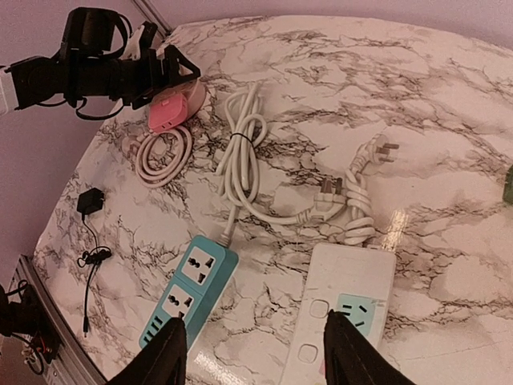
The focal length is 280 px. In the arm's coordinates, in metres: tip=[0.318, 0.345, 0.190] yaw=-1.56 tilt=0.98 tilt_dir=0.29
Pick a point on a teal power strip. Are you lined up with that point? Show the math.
Teal power strip: pixel (205, 269)
Where the gripper would land if lowered straight down: (317, 322)
Error right in the picture ≈ -0.114 m
Error up in the picture ≈ 0.059 m
Picture right, in the arm's axes = (cos(yaw), sin(yaw)) = (cos(-1.56), sin(-1.56)) = (0.011, -1.000)
Picture up, in the arm's axes = (-sin(yaw), cos(yaw)) = (1.000, 0.011)
Move = error right × picture right + error up × picture up = -0.114 × (0.011, -1.000) + 0.059 × (1.000, 0.011) = (0.058, 0.115) m
Goal = tip + move = (0.318, 0.345) + (0.058, 0.115) = (0.376, 0.460) m
Distance to move = √(0.058² + 0.115²) = 0.129 m
Lined up (within 0.02 m)? 0.129 ≥ 0.02, so no
